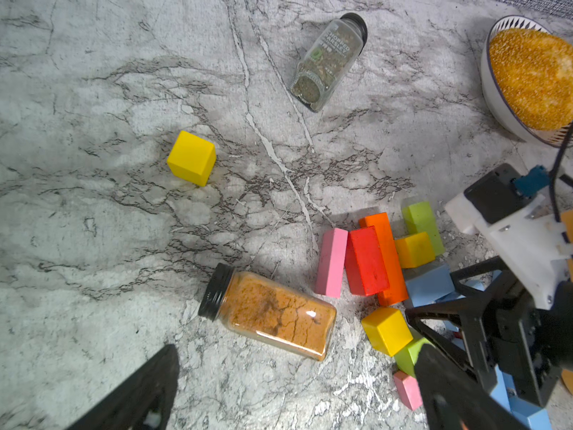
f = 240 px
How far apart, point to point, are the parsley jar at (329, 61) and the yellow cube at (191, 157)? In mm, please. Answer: Approximately 164 mm.
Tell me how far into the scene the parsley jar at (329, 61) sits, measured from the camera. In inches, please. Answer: Looks like 9.6 in.
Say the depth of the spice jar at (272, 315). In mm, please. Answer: Maybe 183 mm.
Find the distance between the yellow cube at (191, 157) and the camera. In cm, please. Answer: Estimated at 20.0 cm.
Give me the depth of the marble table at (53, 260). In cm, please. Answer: It's 18.5 cm away.
